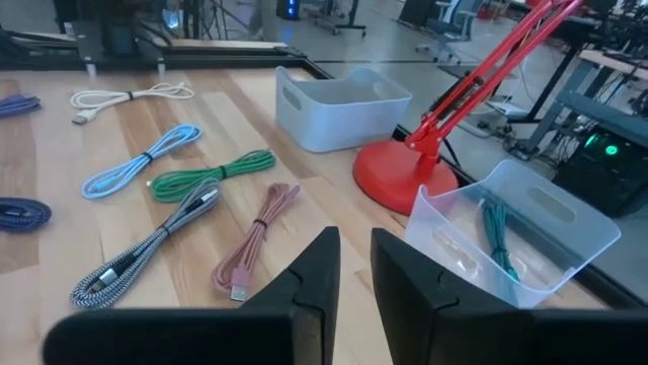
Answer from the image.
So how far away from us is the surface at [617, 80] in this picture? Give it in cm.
It's roughly 300.8 cm from the lens.
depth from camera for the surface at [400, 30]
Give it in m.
It's roughly 5.646 m from the lens.
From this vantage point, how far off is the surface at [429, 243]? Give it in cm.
Depth: 32.2 cm.
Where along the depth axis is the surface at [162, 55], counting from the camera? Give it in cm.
The camera is 62.3 cm from the surface at [162, 55].
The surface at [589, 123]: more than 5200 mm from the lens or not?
no
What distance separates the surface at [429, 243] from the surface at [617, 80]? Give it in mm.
It's about 3850 mm.
